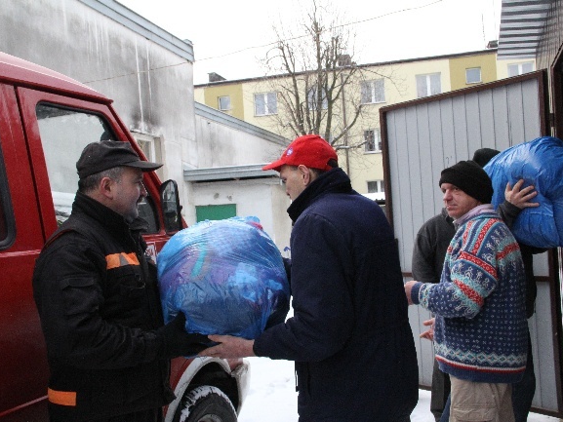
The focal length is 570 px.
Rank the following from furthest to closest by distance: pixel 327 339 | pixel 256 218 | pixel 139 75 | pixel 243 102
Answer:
pixel 243 102 → pixel 139 75 → pixel 256 218 → pixel 327 339

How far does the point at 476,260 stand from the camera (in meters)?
2.62

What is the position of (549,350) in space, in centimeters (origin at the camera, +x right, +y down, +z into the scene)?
(191, 99, 405)

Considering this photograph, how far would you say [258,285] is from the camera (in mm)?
2115

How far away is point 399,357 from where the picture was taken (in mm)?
2060

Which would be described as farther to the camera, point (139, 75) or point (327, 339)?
point (139, 75)

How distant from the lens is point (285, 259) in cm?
251

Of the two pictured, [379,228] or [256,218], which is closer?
[379,228]

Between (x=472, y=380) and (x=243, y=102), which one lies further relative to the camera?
(x=243, y=102)

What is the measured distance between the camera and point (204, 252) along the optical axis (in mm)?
2167

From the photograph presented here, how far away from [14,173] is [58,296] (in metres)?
0.62

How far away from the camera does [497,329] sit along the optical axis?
2684 mm

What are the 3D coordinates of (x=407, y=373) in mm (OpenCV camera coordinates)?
(462, 598, 2083)

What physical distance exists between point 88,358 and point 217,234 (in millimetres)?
655

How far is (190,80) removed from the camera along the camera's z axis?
1377 centimetres

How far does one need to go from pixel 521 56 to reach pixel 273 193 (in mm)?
8389

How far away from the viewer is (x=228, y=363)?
3368 millimetres

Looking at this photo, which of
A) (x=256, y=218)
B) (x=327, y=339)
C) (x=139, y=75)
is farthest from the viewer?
(x=139, y=75)

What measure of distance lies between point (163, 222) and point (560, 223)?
216 cm

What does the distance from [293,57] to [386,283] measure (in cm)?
2073

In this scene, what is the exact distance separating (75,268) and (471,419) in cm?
199

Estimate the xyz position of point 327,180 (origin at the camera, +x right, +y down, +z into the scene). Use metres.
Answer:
(0.17, -0.11, 2.15)

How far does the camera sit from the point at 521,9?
4826mm
